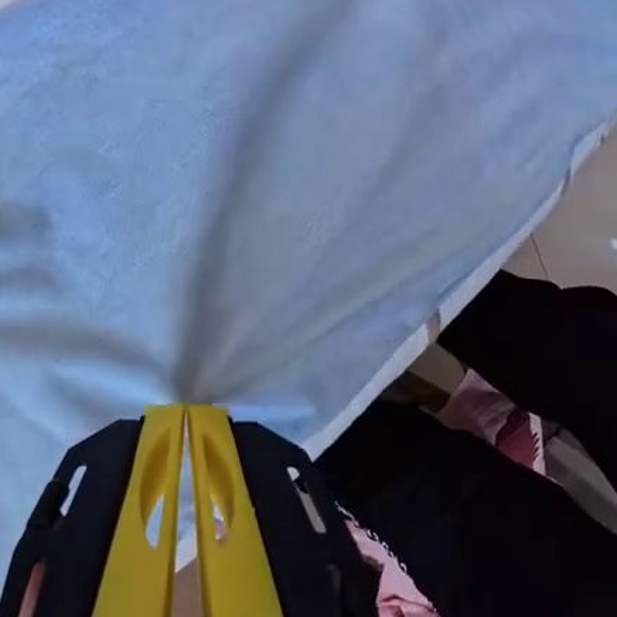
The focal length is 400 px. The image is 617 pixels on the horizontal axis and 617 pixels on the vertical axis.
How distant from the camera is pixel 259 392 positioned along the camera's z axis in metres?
0.216

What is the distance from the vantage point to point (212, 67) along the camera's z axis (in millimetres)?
164

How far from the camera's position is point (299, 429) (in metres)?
0.239

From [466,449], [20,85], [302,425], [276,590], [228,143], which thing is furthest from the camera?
[466,449]

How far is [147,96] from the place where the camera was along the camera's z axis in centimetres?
15.4

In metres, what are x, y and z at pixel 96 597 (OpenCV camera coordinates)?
(-0.035, 0.050, 0.050)

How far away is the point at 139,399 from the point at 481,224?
24.7cm

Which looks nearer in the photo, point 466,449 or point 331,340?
point 331,340

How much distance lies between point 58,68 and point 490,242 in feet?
0.899

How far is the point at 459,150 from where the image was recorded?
0.248 metres

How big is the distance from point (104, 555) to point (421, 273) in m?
0.235

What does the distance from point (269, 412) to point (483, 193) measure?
0.671 feet

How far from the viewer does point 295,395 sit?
22.9cm

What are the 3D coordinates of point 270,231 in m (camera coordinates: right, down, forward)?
(-0.017, -0.038, 0.197)

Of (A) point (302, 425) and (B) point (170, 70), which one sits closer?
(B) point (170, 70)

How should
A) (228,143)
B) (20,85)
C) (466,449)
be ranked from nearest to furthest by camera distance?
1. (20,85)
2. (228,143)
3. (466,449)

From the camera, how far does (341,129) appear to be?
20.3cm

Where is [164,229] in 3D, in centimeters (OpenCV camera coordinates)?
(-6.1, -3.7, 17.0)

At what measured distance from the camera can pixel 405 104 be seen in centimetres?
21.9

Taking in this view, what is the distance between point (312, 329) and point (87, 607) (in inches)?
7.26

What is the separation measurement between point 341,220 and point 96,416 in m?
0.162

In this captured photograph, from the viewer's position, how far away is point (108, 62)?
142 millimetres

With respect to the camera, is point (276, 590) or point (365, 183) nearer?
point (276, 590)
